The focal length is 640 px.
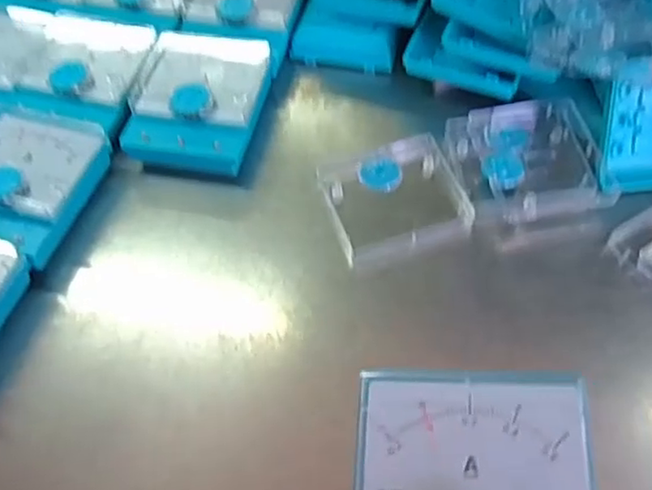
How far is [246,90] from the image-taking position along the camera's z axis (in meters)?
0.505

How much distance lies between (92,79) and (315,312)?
27.5 centimetres

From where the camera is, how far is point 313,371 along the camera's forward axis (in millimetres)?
425

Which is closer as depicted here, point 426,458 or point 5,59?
point 426,458

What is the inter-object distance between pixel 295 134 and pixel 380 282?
0.161 m

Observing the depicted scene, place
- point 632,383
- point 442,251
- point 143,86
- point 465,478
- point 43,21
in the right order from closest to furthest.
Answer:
point 465,478, point 632,383, point 442,251, point 143,86, point 43,21

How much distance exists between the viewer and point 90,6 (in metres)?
0.589

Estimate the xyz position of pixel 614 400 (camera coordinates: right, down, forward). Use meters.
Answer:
(0.188, 0.101, 0.415)

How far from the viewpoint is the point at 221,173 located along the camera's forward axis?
1.643 feet

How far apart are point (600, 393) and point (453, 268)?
12.6 cm

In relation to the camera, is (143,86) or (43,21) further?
(43,21)

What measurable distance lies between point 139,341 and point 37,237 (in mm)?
108

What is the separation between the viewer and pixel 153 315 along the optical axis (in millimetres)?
446

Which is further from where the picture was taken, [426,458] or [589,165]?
[589,165]

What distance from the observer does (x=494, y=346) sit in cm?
42.7

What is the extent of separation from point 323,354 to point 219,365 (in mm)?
70

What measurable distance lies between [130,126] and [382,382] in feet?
1.058

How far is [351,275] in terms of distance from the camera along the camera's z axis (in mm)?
461

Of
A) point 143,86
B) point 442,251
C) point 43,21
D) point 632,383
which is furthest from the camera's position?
point 43,21

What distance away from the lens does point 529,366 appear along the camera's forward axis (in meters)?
0.423

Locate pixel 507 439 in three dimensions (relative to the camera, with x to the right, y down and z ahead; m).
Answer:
(0.078, 0.084, 0.274)

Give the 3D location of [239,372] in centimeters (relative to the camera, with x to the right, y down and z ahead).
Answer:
(-5.8, 8.5, 42.4)

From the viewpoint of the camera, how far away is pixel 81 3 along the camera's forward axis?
59.2 centimetres
